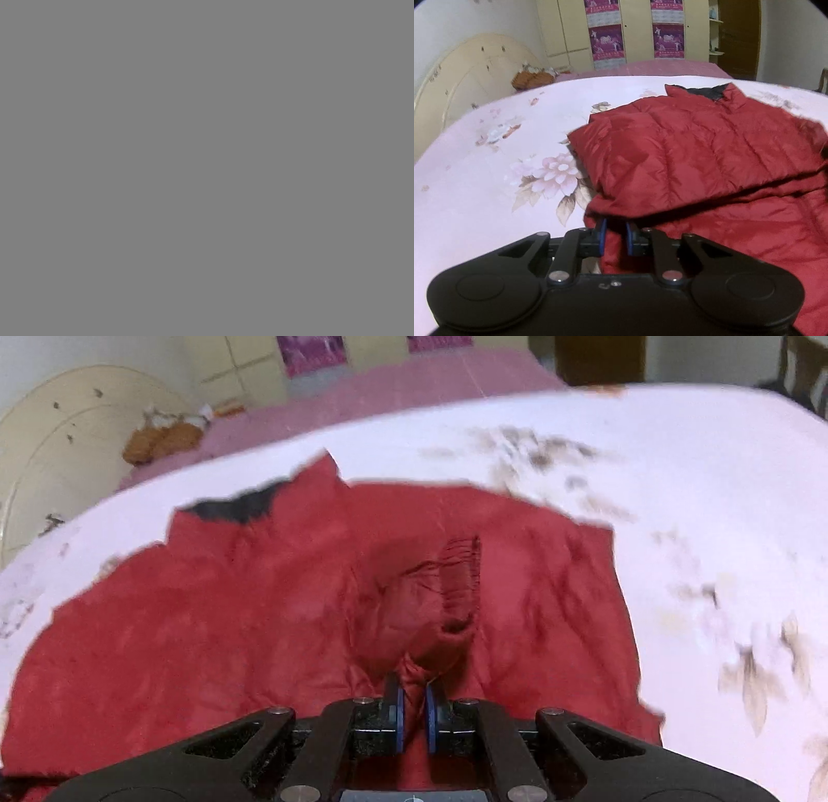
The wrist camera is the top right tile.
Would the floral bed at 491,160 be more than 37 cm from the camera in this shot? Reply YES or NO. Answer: NO
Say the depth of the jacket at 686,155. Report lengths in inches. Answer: 6.7
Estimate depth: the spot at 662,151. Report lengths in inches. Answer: 6.8
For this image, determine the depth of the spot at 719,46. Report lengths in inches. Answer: 85.0
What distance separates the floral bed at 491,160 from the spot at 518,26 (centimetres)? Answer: 189.5
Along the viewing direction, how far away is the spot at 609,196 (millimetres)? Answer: 158
